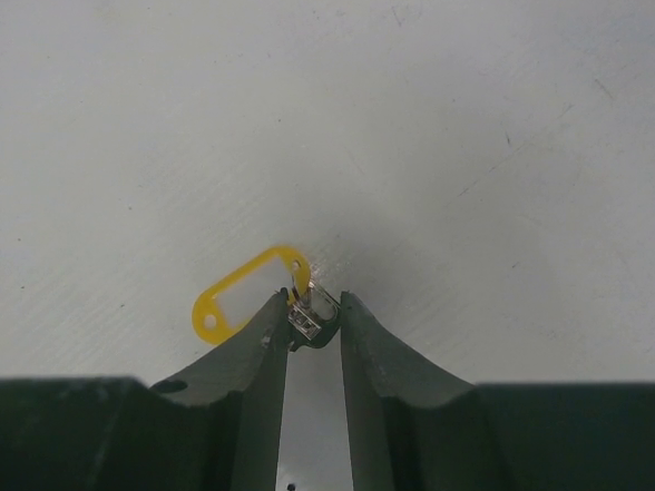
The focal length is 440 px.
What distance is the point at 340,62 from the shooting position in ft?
0.583

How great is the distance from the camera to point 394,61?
0.582 feet

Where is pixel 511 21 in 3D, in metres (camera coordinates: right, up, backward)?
(0.075, 0.091, -0.179)

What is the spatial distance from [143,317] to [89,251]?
1.37 inches

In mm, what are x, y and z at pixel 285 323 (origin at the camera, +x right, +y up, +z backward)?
(-14, -25, -140)

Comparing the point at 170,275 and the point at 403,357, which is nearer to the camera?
the point at 403,357

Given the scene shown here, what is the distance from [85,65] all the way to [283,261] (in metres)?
0.119

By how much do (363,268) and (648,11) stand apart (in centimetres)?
15.5

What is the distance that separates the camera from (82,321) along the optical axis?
163 mm

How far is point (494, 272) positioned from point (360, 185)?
0.060 metres

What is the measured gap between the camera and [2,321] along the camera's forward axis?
164mm

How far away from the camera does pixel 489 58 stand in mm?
177

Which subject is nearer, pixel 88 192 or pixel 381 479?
pixel 381 479

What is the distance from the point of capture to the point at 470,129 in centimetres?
17.2

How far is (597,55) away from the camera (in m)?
0.176

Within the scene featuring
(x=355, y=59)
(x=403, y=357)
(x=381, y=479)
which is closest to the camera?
(x=381, y=479)

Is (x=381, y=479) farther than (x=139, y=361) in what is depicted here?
No

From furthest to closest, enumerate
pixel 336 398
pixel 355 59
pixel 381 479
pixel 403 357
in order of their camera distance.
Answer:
pixel 355 59 > pixel 336 398 > pixel 403 357 > pixel 381 479

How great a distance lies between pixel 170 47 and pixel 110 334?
0.120m

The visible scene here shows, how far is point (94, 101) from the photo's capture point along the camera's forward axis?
178 mm

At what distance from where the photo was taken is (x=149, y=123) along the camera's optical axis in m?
0.175

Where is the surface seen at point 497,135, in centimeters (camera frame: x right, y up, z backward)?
(6.6, 4.3, -17.1)

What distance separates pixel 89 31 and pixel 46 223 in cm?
8.4
